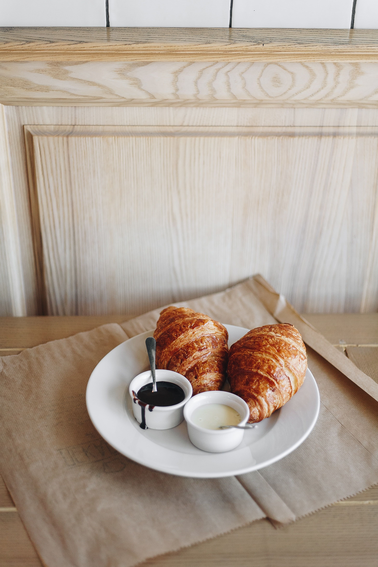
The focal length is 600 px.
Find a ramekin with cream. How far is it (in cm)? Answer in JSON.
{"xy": [214, 420], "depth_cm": 66.0}
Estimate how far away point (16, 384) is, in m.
0.776
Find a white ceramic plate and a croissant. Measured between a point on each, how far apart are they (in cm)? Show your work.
White ceramic plate: at (176, 439), depth ≈ 67.0 cm
Croissant: at (267, 368), depth ≈ 69.2 cm
Difference across the image ≈ 12.9 cm
Depth difference = 69.2 − 67.0 = 2.2 cm
Distance = √(difference across the image² + depth difference²) = √(12.9² + 2.2²) = 13.1 cm
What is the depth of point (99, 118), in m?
0.864
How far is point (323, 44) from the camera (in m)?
0.790
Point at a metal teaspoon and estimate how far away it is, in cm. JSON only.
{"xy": [152, 358], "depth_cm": 72.8}
